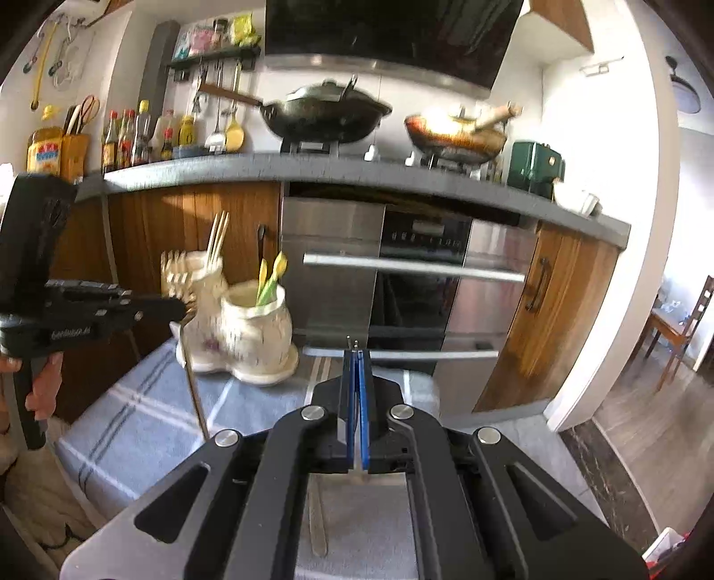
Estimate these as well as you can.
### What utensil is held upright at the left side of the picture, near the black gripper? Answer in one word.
Fork

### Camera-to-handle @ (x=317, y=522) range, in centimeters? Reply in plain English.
Close to 18.2 cm.

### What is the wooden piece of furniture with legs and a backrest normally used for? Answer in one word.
Sitting

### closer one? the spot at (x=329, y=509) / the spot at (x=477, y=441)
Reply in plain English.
the spot at (x=477, y=441)

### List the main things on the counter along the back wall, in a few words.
Bottles, two pans, green container, white bowl

